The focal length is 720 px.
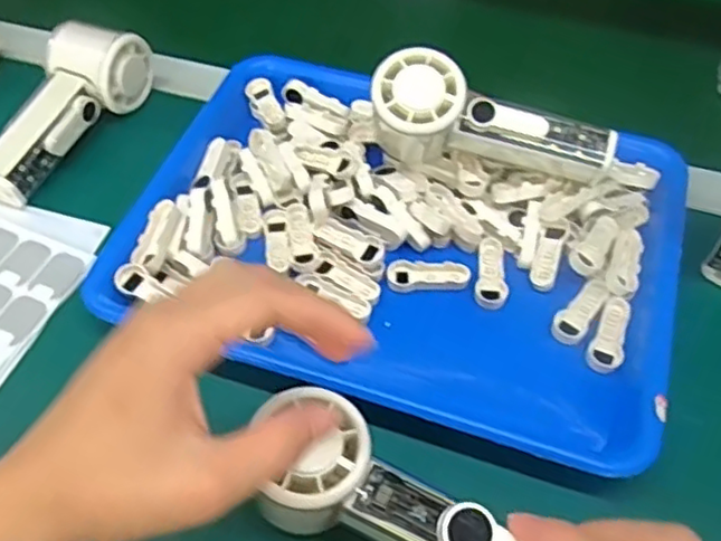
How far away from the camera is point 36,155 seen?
495mm

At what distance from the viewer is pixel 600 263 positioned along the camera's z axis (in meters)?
0.44

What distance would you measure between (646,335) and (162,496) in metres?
0.29

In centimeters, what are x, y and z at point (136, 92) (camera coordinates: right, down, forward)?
(-17.0, -13.5, 54.6)

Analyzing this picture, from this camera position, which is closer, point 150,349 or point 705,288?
point 150,349

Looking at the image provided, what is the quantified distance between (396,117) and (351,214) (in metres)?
0.07

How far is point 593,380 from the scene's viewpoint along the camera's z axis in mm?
412

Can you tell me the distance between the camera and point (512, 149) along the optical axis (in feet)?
1.57

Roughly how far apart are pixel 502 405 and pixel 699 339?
162mm

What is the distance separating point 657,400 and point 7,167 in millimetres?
427

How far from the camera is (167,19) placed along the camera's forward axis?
0.80 metres

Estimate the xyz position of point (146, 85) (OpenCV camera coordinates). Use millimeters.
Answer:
(-164, -142, 554)

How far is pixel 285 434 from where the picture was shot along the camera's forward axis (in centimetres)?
26.2

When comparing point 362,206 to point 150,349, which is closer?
point 150,349

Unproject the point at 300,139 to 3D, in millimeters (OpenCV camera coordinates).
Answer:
(-43, -94, 513)

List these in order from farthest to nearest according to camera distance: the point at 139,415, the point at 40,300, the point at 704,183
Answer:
the point at 704,183, the point at 40,300, the point at 139,415

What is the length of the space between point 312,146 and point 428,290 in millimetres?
134

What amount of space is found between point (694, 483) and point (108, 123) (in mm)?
469

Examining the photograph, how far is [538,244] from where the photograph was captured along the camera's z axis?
45.6 cm

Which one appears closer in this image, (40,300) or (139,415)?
(139,415)

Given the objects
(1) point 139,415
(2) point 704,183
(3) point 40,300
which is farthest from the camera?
(2) point 704,183

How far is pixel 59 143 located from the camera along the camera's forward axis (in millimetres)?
505

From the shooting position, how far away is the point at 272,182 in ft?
1.60
